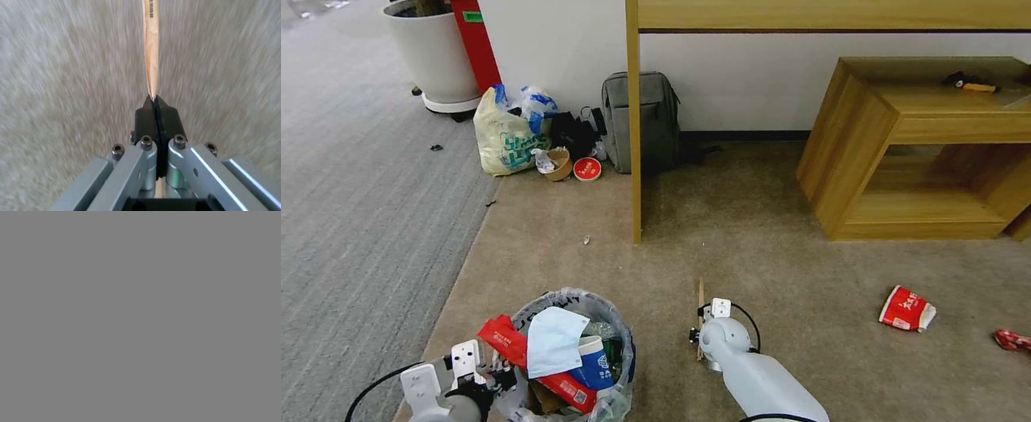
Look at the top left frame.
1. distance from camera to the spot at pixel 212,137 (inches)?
5.6 in
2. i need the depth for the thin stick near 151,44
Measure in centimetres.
14.2 cm
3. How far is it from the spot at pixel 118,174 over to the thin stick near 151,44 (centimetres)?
10.5 cm
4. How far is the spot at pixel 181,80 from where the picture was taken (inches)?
5.9 in
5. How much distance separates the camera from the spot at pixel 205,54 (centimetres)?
15.1 cm
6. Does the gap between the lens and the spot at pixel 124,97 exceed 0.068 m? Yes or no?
Yes
